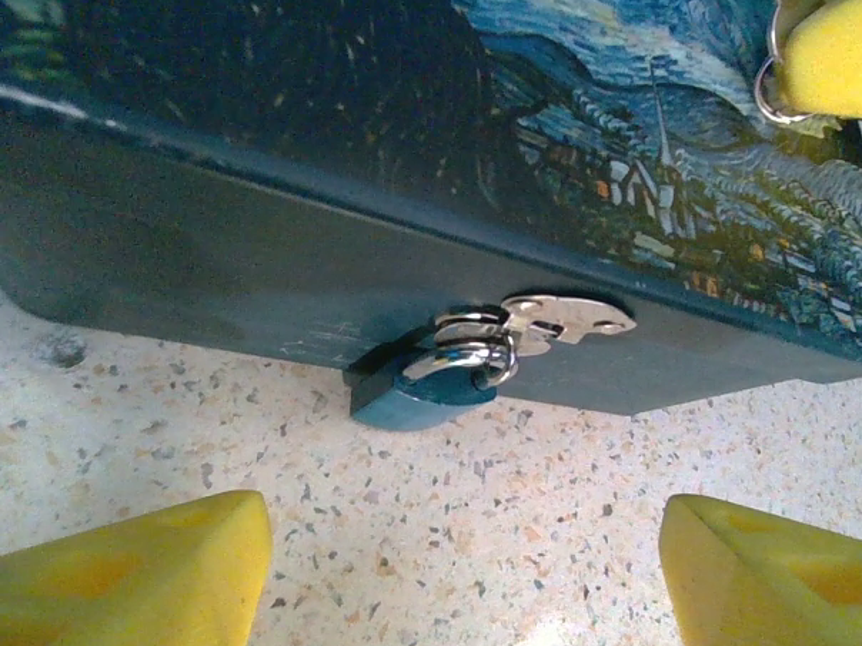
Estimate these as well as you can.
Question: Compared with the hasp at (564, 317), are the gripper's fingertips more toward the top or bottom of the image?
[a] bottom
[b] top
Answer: a

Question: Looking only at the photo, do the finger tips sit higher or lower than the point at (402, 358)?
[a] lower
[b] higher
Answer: a

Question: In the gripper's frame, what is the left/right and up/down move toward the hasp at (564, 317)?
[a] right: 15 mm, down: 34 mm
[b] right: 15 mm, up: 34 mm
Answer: b

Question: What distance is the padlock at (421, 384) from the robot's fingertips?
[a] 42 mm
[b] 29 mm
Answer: b

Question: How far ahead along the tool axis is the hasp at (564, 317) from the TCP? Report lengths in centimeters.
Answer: 0.9 cm

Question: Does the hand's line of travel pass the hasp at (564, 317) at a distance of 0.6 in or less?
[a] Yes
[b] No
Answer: b

